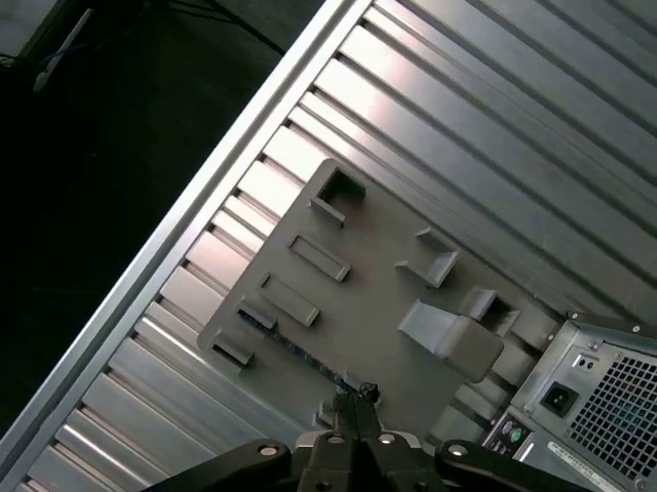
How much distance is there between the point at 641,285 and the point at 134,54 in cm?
136.9

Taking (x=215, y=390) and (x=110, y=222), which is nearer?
(x=215, y=390)

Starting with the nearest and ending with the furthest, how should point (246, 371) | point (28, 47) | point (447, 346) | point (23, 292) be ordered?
point (447, 346)
point (246, 371)
point (28, 47)
point (23, 292)

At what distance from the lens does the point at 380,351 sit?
36.2 centimetres

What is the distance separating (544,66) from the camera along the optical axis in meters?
0.379

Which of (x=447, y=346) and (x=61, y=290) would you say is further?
(x=61, y=290)

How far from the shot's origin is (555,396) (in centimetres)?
33.5

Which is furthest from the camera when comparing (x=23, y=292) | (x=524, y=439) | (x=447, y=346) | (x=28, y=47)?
(x=23, y=292)

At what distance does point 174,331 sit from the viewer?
36.8 cm

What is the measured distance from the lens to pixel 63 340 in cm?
118.7

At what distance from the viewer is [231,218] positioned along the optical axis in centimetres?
37.2

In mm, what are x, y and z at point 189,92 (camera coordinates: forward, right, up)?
(1213, -412, 477)

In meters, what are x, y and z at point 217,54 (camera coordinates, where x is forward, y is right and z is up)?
(1.218, -0.331, 0.594)

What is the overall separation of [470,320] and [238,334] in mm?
209

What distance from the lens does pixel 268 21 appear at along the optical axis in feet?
4.005

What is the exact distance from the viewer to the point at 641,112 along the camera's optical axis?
0.379 m

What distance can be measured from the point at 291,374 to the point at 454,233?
7.69 inches

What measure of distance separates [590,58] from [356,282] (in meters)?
0.305

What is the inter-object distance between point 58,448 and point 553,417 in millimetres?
431

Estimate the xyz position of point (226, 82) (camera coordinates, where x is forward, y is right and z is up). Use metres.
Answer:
(1.212, -0.301, 0.507)

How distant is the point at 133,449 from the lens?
1.189ft

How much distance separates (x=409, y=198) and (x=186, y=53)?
1.127 metres

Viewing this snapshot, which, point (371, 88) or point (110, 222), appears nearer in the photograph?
point (371, 88)
